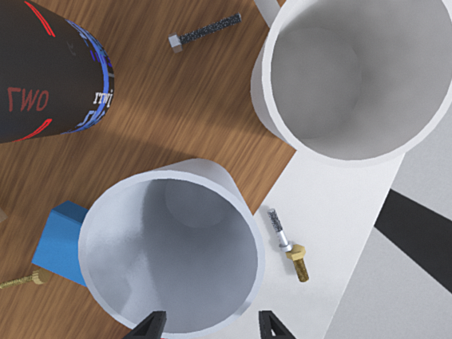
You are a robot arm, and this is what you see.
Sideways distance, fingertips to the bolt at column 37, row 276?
Should be 13.4 centimeters to the left.
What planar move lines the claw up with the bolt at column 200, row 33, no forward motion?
Translate 1.1 centimeters to the left and 12.6 centimeters up.
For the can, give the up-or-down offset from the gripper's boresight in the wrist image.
9.6 centimeters up relative to the gripper axis.
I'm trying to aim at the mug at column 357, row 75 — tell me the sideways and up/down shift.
Move 8.4 centimeters to the right and 10.3 centimeters up.
